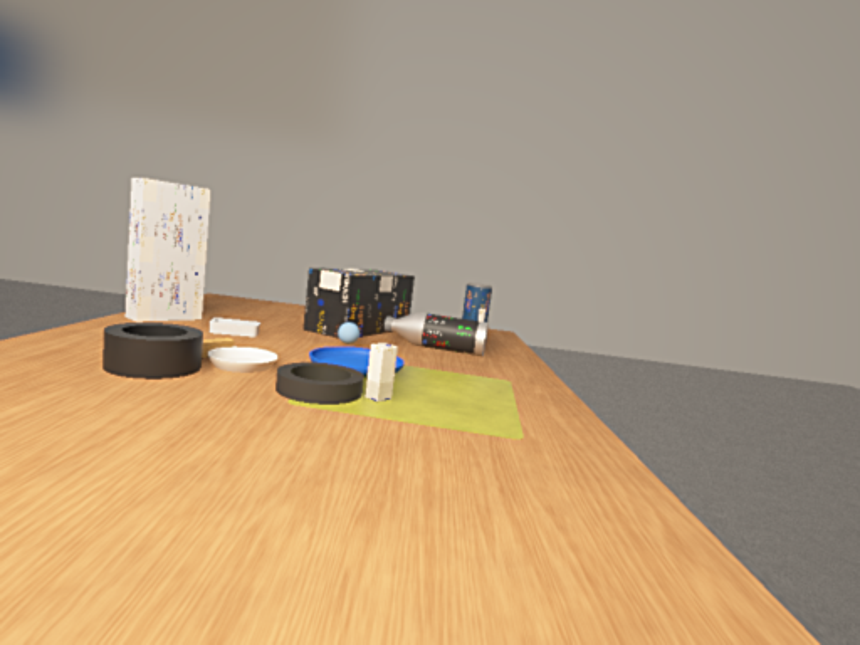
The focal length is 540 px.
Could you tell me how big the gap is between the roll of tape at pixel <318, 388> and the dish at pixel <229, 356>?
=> 4.8 centimetres
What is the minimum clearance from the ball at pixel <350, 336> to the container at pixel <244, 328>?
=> 14.2 centimetres
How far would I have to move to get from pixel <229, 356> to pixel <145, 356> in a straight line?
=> 15.1 centimetres
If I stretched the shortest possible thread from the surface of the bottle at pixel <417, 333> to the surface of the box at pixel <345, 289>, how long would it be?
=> 3.7 centimetres
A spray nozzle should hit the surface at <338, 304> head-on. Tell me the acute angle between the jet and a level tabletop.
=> 0 deg
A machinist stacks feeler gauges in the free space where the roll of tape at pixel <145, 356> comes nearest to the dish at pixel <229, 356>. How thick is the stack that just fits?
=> 1.0 centimetres
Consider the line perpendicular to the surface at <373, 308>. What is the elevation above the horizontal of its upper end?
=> 0 deg
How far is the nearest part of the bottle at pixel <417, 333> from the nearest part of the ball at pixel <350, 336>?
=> 7.0 centimetres
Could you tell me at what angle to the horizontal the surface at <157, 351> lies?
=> 90 deg
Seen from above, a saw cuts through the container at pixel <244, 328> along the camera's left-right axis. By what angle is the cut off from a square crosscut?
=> 79 deg
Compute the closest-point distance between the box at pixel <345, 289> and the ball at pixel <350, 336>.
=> 1.2 centimetres
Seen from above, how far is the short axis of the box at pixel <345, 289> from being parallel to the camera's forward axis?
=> 63 deg
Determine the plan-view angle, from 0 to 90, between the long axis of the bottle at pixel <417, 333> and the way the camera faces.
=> 80 deg
